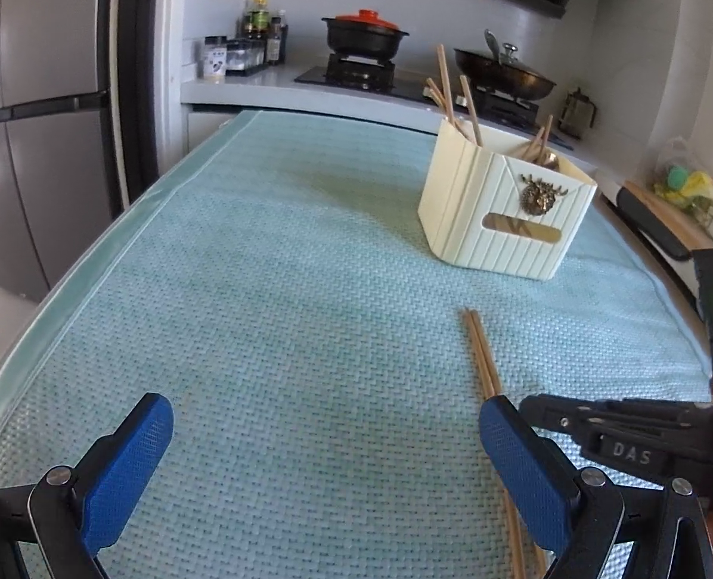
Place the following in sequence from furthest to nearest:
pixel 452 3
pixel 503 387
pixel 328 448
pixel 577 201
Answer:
pixel 452 3 → pixel 577 201 → pixel 503 387 → pixel 328 448

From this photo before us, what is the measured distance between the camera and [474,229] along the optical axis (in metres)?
0.337

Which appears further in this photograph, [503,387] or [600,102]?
[600,102]

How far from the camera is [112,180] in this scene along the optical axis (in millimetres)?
746

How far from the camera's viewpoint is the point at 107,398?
0.601 feet

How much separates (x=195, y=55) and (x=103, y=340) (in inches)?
30.86

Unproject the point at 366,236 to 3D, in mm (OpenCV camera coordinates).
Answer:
(10, -55, 379)

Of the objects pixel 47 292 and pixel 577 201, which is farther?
pixel 47 292

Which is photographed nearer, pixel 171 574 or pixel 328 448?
pixel 171 574

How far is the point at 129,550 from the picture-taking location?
120 mm

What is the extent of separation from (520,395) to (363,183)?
1.113ft

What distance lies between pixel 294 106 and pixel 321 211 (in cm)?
44.4

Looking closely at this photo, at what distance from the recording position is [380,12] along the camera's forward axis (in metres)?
1.003

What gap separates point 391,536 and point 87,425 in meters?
0.184

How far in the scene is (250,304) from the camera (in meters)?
0.273

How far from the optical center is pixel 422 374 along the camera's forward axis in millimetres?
251

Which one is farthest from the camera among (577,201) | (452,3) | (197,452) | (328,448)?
(452,3)

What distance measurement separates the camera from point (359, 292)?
30.7 cm

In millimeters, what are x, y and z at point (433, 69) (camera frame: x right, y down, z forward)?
(292, -782, 1132)

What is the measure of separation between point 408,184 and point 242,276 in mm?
307

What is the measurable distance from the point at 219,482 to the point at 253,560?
0.047m

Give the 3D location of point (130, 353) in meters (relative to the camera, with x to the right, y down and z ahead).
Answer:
(-0.152, 0.044, 0.214)

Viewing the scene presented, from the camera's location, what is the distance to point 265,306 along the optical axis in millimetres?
275
